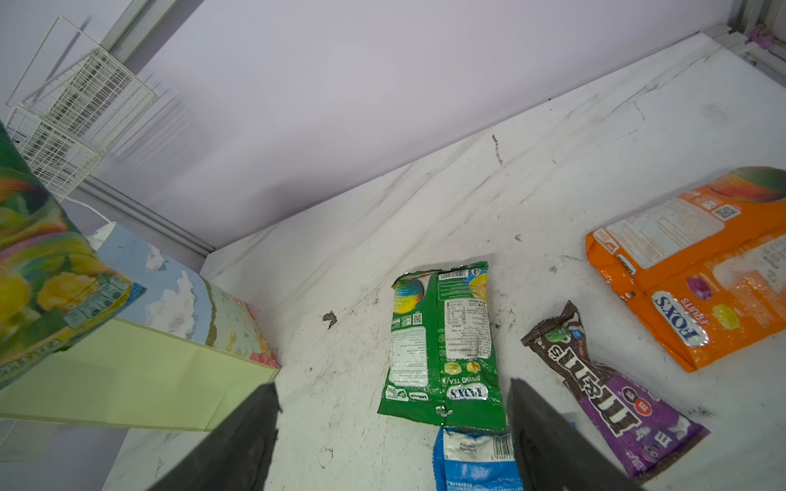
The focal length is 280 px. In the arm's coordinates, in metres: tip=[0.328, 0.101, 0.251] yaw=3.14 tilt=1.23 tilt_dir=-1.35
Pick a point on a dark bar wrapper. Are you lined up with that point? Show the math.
Dark bar wrapper: at (651, 435)
Where the gripper would land, going straight down: (523, 446)
Offset right in the image ≈ 0.092 m
Offset up in the image ≈ 0.000 m
Image right, in the arm's axes = (cos(yaw), sin(yaw)) = (cos(3.14), sin(3.14)) = (-1.000, 0.002)
Image up, in the arm's axes = (-sin(yaw), cos(yaw)) = (-0.002, -1.000)
Move = offset right × image right + offset up × image up = 0.092 × (-1.000, 0.002) + 0.000 × (-0.002, -1.000) = (-0.092, 0.000) m
Goal = tip + move = (0.328, 0.101) + (-0.092, 0.000) = (0.236, 0.101) m
Distance to move = √((-0.092)² + 0.000²) = 0.092 m
Lined up (within 0.02 m)? 0.092 ≥ 0.02, so no
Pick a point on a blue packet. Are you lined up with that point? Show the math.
Blue packet: at (473, 459)
Where the gripper would land, going straight down: (523, 446)
Offset right in the image ≈ -0.041 m
Offset up in the image ≈ -0.008 m
Image right, in the arm's axes = (cos(yaw), sin(yaw)) = (cos(3.14), sin(3.14)) = (-1.000, 0.002)
Image up, in the arm's axes = (-sin(yaw), cos(yaw)) = (-0.002, -1.000)
Move = offset right × image right + offset up × image up = -0.041 × (-1.000, 0.002) + (-0.008) × (-0.002, -1.000) = (0.041, 0.008) m
Goal = tip + move = (0.328, 0.101) + (0.041, 0.008) = (0.369, 0.109) m
Distance to move = √(0.041² + 0.008²) = 0.042 m
Lined up (within 0.02 m)? 0.042 ≥ 0.02, so no
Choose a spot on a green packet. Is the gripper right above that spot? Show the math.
Green packet: at (440, 389)
Where the gripper would land, going straight down: (523, 446)
Offset right in the image ≈ -0.063 m
Offset up in the image ≈ 0.047 m
Image right, in the arm's axes = (cos(yaw), sin(yaw)) = (cos(3.14), sin(3.14)) = (-1.000, 0.002)
Image up, in the arm's axes = (-sin(yaw), cos(yaw)) = (-0.002, -1.000)
Move = offset right × image right + offset up × image up = -0.063 × (-1.000, 0.002) + 0.047 × (-0.002, -1.000) = (0.063, -0.047) m
Goal = tip + move = (0.328, 0.101) + (0.063, -0.047) = (0.391, 0.054) m
Distance to move = √(0.063² + (-0.047)²) = 0.079 m
Lined up (within 0.02 m)? 0.079 ≥ 0.02, so no
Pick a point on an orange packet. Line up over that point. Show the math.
Orange packet: at (692, 260)
Where the gripper would land, going straight down: (523, 446)
Offset right in the image ≈ 0.173 m
Offset up in the image ≈ 0.106 m
Image right, in the arm's axes = (cos(yaw), sin(yaw)) = (cos(3.14), sin(3.14)) = (-1.000, 0.002)
Image up, in the arm's axes = (-sin(yaw), cos(yaw)) = (-0.002, -1.000)
Move = offset right × image right + offset up × image up = 0.173 × (-1.000, 0.002) + 0.106 × (-0.002, -1.000) = (-0.173, -0.106) m
Goal = tip + move = (0.328, 0.101) + (-0.173, -0.106) = (0.155, -0.005) m
Distance to move = √((-0.173)² + (-0.106)²) = 0.203 m
Lined up already (within 0.02 m)? 0.203 ≥ 0.02, so no
